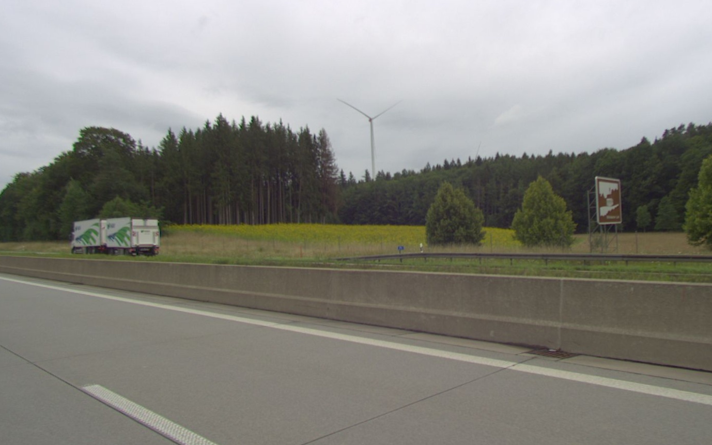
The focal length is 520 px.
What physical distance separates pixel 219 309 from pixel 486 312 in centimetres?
669

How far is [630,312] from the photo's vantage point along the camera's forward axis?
6.25 metres

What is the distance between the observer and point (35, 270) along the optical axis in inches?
1058

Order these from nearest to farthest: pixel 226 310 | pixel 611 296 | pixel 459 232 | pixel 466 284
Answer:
pixel 611 296, pixel 466 284, pixel 226 310, pixel 459 232

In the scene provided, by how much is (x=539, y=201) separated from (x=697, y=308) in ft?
112

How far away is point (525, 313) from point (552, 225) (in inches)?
1278

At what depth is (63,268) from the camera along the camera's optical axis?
23.6 metres

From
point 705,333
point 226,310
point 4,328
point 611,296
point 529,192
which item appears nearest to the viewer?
point 705,333

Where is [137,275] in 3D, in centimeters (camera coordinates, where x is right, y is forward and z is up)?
(-720, 1763, -170)

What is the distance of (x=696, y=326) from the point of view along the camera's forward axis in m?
5.69

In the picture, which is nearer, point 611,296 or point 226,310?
point 611,296

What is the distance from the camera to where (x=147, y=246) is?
48815 millimetres

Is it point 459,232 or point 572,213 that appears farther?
point 459,232

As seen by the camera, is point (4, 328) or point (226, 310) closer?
point (4, 328)

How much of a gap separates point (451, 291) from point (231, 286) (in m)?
6.83

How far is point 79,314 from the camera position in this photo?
1175 centimetres

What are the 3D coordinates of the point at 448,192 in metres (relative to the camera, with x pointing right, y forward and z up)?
(8.38, 45.85, 2.60)

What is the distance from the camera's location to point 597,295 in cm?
659

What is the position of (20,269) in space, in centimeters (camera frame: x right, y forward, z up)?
(-1808, 2935, -249)

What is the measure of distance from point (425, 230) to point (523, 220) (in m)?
11.2

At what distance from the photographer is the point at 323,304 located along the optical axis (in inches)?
415

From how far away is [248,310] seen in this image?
39.2ft

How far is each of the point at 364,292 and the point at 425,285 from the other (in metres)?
1.49
